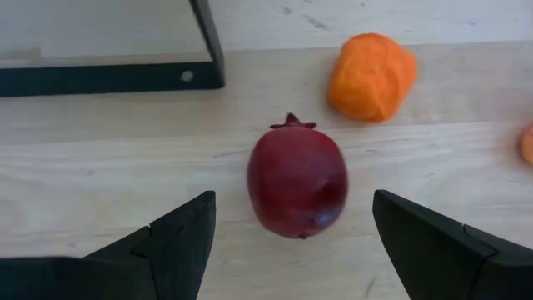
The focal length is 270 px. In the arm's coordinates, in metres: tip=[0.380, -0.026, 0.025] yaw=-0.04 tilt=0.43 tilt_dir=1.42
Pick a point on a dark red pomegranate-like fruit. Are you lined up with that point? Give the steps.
Dark red pomegranate-like fruit: pixel (296, 167)
Where the gripper would land: (293, 199)
Offset right in the image ≈ 0.000 m
Offset up in the image ≈ 0.013 m
Image right, in the arm's axes = (cos(yaw), sin(yaw)) = (cos(-0.04), sin(-0.04)) = (0.999, -0.040)
Image up, in the arm's axes = (-sin(yaw), cos(yaw)) = (0.040, 0.999)
Move = offset right * image right + offset up * image up = 0.000 * (0.999, -0.040) + 0.013 * (0.040, 0.999) = (0.001, 0.013) m
Target = tip + move = (0.380, -0.026) + (0.001, 0.013) = (0.381, -0.013) m
Distance to move = sqrt(0.001^2 + 0.013^2) = 0.013 m
Lined up (within 0.02 m)? 0.013 < 0.02, so yes
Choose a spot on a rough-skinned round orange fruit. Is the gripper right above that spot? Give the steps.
Rough-skinned round orange fruit: pixel (375, 71)
Where the gripper would land: (293, 199)
Offset right in the image ≈ 0.039 m
Offset up in the image ≈ 0.057 m
Image right, in the arm's axes = (cos(yaw), sin(yaw)) = (cos(-0.04), sin(-0.04)) = (0.999, -0.040)
Image up, in the arm's axes = (-sin(yaw), cos(yaw)) = (0.040, 0.999)
Move = offset right * image right + offset up * image up = 0.039 * (0.999, -0.040) + 0.057 * (0.040, 0.999) = (0.041, 0.055) m
Target = tip + move = (0.380, -0.026) + (0.041, 0.055) = (0.421, 0.029) m
Distance to move = sqrt(0.041^2 + 0.055^2) = 0.069 m
Lined up (within 0.02 m)? 0.069 >= 0.02, so no
